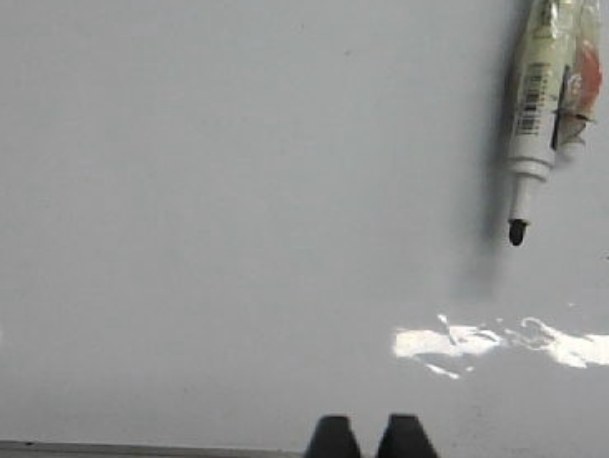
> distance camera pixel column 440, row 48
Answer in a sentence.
The camera is separated from pixel column 440, row 48 by 0.279 metres.
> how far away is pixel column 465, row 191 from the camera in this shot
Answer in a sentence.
Along the camera's viewing axis, pixel column 465, row 191 is 0.270 metres out.
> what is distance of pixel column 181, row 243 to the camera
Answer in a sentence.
The image puts pixel column 181, row 243 at a depth of 0.270 metres.
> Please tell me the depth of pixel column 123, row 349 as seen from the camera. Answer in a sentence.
The depth of pixel column 123, row 349 is 0.264 metres.
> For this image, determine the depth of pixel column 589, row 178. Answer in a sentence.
Relative to the camera, pixel column 589, row 178 sits at a depth of 0.269 metres.
